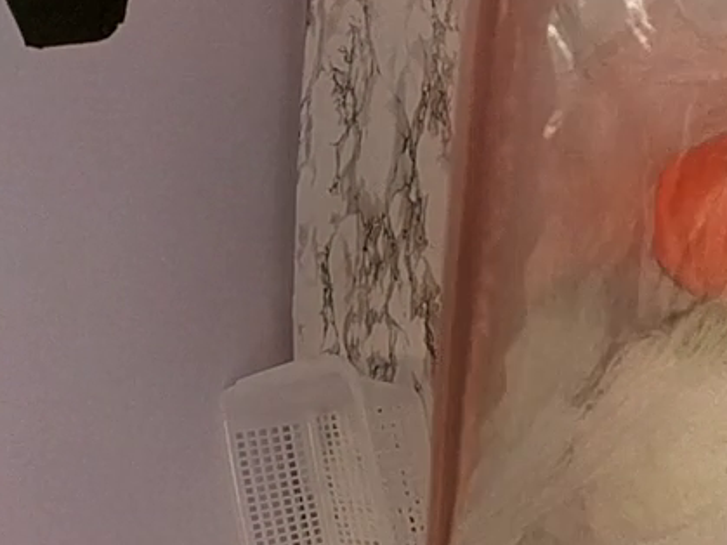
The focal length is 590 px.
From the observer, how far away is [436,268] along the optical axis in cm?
52.8

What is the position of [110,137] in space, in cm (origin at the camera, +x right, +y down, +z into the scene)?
(-27.7, -14.6, 58.8)

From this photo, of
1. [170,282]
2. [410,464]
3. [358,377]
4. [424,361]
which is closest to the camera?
[358,377]

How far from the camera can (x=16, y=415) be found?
522 mm

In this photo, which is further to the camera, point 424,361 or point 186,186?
point 186,186

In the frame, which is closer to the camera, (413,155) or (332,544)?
(413,155)

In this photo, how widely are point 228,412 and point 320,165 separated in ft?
0.98

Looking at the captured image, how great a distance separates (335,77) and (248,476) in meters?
0.47

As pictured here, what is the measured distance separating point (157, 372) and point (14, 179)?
0.26 m

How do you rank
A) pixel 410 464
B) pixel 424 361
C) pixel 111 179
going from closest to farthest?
1. pixel 410 464
2. pixel 424 361
3. pixel 111 179

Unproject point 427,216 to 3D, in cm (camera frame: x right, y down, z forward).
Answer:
(5.9, -5.2, 53.9)

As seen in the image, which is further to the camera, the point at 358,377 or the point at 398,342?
the point at 398,342

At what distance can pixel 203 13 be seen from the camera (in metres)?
0.65

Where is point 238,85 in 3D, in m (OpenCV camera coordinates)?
(-0.155, -0.226, 0.682)

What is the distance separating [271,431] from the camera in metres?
0.65

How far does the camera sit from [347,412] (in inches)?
24.28

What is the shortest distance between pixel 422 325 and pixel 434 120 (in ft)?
0.63

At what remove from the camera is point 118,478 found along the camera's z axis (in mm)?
585

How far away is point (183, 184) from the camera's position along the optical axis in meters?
0.64

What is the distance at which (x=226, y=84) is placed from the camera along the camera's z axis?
2.209 ft

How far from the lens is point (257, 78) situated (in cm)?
69.8

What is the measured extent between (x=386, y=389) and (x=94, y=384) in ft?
1.04

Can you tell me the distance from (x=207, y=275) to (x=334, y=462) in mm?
257
